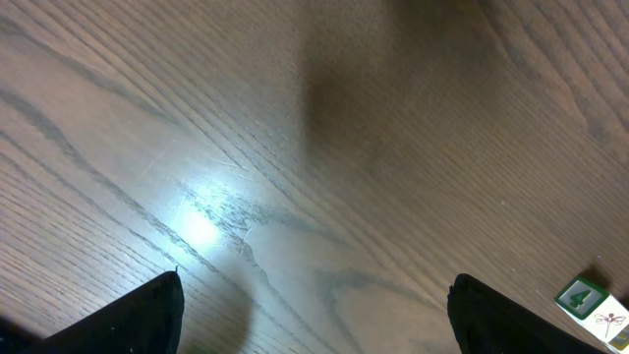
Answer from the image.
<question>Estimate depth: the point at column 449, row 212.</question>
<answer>approx. 24.7 cm</answer>
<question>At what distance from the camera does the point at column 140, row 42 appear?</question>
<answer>approx. 21.0 cm</answer>
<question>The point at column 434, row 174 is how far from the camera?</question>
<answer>approx. 24.1 cm</answer>
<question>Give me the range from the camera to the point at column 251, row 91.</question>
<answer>approx. 22.1 cm</answer>
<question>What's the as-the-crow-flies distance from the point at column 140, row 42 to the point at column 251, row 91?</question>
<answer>approx. 7.9 cm</answer>
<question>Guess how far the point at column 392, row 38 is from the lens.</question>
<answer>approx. 22.1 cm</answer>
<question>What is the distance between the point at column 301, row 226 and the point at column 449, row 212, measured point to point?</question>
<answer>approx. 11.5 cm</answer>
